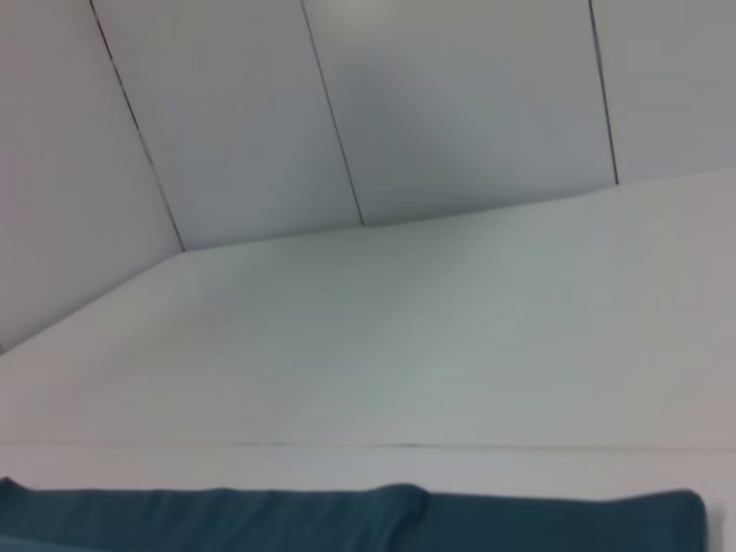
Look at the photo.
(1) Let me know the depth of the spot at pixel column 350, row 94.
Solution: Looking through the camera, the spot at pixel column 350, row 94 is about 39.9 inches away.
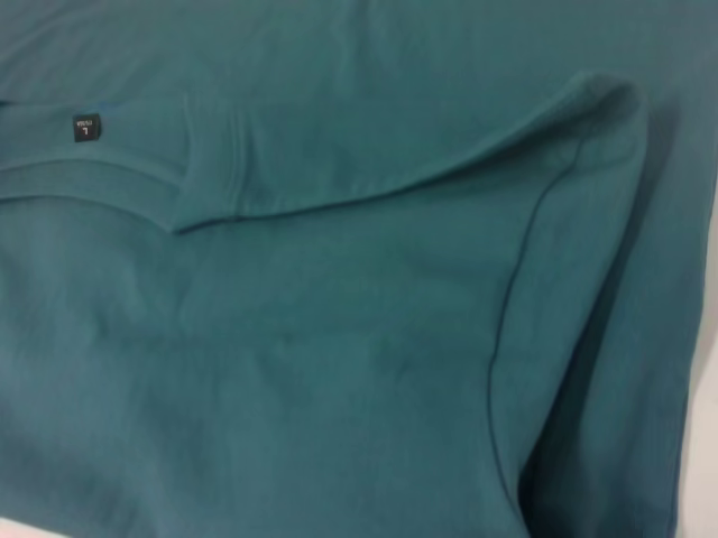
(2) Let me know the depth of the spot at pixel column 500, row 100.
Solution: Looking through the camera, the spot at pixel column 500, row 100 is about 12.2 inches away.
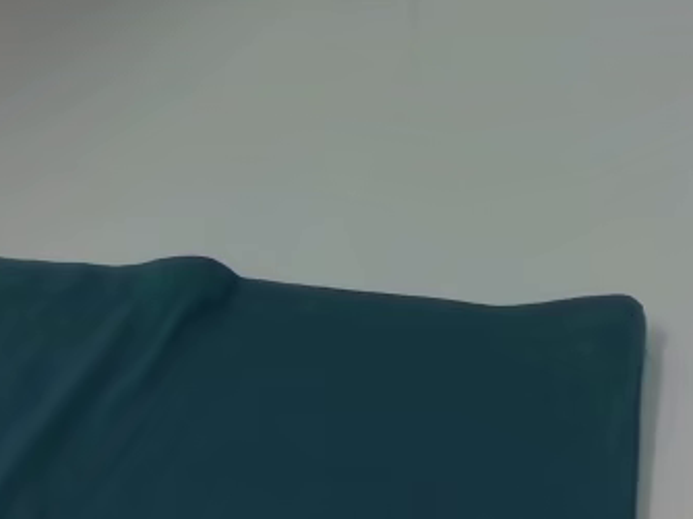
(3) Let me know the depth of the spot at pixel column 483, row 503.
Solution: Looking through the camera, the spot at pixel column 483, row 503 is about 14.4 inches away.
